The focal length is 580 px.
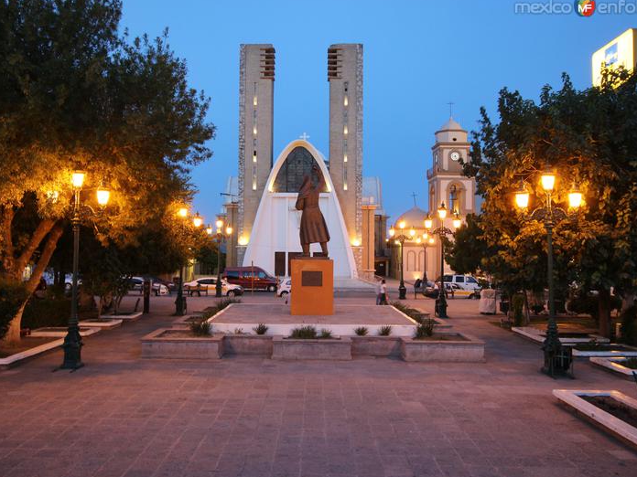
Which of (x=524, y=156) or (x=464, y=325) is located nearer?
(x=524, y=156)

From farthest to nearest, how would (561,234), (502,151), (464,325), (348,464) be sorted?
1. (464,325)
2. (502,151)
3. (561,234)
4. (348,464)

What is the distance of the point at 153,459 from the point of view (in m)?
6.36

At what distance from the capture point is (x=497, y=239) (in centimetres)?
1778

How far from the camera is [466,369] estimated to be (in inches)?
480

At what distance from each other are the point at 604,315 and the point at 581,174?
557cm

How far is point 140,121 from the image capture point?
44.8 feet

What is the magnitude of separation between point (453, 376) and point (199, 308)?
1802 centimetres

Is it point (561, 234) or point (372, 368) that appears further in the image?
point (561, 234)

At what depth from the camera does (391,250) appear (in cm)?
8006

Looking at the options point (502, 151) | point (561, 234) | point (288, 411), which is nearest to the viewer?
point (288, 411)

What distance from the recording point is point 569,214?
13.8 m

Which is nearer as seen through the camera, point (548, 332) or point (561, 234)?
point (548, 332)

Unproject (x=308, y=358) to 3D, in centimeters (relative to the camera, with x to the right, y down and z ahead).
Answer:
(-22, 269, 1293)

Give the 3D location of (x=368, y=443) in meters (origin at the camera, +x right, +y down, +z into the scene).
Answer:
(0.60, 2.50, 7.04)

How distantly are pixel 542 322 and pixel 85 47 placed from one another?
1940 centimetres

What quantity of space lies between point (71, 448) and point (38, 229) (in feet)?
31.6

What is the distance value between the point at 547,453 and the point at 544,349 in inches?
221

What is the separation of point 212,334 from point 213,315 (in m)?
2.92

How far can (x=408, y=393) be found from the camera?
982 cm

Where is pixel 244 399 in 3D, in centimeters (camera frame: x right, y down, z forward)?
(-117, 257, 917)

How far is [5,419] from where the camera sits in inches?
309

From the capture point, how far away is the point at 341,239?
194 feet
